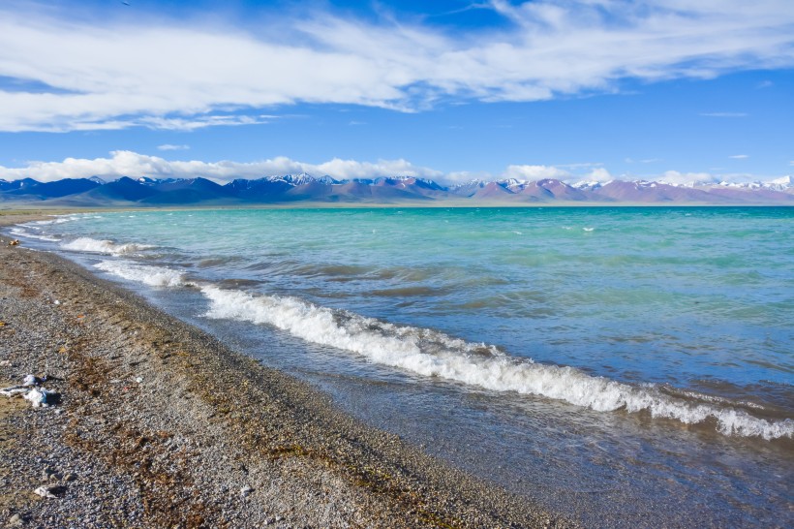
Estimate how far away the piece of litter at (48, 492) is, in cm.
425.0
